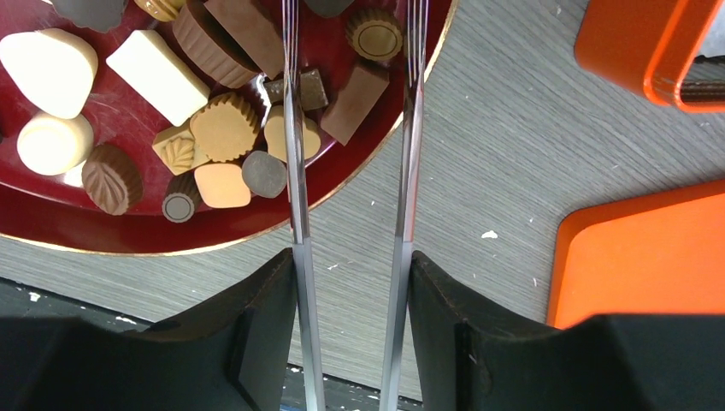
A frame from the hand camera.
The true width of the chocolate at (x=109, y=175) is 27 millimeters.
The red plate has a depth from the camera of 198 millimeters.
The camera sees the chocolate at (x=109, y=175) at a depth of 181 millimeters.
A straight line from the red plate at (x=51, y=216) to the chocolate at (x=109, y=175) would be 51 millimeters long.
